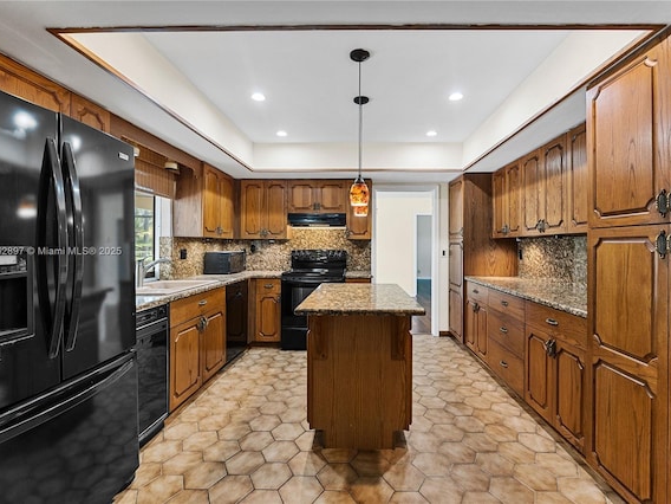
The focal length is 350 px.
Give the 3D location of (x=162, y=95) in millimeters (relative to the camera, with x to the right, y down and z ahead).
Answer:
(-1162, -1055, 2380)

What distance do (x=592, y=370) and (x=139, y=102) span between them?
3152mm

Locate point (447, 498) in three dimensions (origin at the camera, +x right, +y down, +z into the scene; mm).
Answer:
(575, 1262, 1751)

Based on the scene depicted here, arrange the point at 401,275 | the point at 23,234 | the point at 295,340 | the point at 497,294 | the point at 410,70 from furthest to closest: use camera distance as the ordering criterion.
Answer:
the point at 401,275
the point at 295,340
the point at 497,294
the point at 410,70
the point at 23,234

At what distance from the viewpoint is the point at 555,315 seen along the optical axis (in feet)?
7.45

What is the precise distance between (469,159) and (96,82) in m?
3.49

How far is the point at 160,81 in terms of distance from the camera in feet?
7.71

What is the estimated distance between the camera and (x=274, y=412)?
2.73m

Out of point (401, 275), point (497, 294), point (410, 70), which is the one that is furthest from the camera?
point (401, 275)

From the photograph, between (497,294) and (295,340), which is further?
(295,340)

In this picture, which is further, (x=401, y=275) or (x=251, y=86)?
(x=401, y=275)

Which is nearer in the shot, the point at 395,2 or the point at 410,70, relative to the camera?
the point at 395,2

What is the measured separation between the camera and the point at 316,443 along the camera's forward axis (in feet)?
7.47

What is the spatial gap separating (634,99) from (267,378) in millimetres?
3425

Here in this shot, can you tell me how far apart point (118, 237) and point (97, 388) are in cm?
73

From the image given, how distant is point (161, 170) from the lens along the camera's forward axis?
141 inches

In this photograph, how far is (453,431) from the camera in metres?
2.39

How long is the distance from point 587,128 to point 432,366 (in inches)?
106

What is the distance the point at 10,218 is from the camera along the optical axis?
50.8 inches

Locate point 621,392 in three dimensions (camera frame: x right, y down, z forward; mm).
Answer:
(1410, 688, 1645)

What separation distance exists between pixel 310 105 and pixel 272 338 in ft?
9.33

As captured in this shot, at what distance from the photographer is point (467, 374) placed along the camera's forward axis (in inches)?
137

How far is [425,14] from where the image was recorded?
4.66 ft
